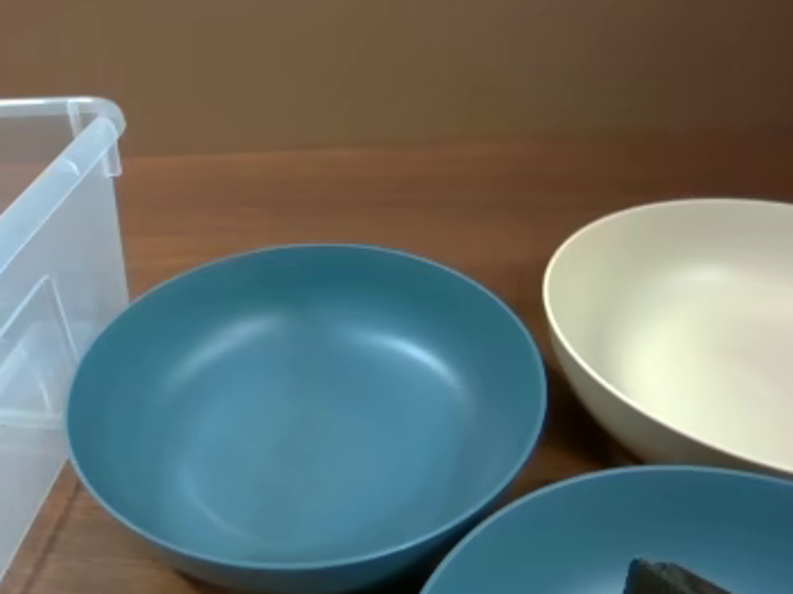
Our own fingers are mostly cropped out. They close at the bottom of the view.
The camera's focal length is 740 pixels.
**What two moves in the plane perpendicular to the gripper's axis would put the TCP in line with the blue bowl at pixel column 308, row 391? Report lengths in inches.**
The sideways and vertical offset from the gripper's axis to the blue bowl at pixel column 308, row 391 is 0.3 inches to the right and 4.5 inches down.

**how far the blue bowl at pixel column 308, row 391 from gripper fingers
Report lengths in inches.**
Something like 10.8 inches.

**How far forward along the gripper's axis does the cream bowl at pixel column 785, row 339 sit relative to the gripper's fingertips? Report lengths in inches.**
It's 10.3 inches.

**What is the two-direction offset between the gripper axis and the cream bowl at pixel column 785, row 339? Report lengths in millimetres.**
The alignment correction needed for the cream bowl at pixel column 785, row 339 in the gripper frame is 250 millimetres to the right and 90 millimetres down.

